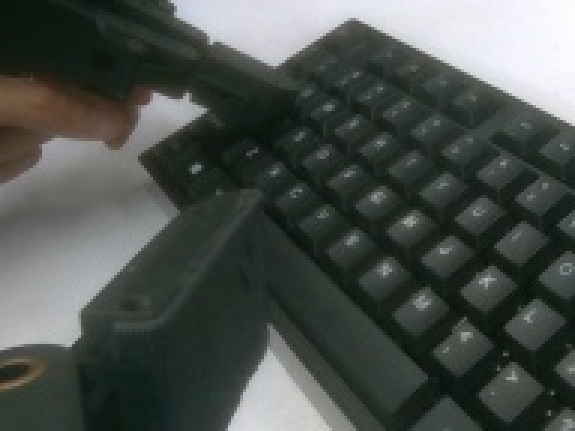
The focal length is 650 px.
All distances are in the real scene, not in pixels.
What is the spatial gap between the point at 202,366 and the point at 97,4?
0.216 metres

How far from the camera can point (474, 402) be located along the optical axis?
0.559ft

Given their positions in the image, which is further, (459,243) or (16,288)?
(16,288)

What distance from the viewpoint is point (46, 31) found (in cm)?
24.0

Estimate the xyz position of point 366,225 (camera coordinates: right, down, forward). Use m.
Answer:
(0.028, 0.004, 0.228)

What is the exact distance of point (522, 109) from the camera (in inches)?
9.36

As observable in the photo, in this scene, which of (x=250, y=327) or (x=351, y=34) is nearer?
(x=250, y=327)

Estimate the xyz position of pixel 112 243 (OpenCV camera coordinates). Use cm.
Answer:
(-7.2, 1.2, 29.9)

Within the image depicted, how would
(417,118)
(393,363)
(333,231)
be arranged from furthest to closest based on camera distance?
(417,118), (333,231), (393,363)

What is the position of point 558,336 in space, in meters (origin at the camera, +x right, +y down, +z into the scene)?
(0.074, 0.034, 0.170)

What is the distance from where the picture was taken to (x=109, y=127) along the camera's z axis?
276 millimetres

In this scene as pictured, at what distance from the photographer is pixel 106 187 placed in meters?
0.331

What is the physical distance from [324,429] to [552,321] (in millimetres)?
77

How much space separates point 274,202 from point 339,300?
59 millimetres

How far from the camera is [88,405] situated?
0.069 metres

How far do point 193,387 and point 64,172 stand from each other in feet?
0.968

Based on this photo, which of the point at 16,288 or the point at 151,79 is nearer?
the point at 151,79

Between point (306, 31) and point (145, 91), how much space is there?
12.8 cm

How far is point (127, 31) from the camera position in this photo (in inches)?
9.83

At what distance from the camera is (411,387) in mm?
178

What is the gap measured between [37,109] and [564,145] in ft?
0.646

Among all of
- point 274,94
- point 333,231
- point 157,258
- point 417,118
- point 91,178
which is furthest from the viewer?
point 91,178

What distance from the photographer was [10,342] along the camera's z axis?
27.8cm
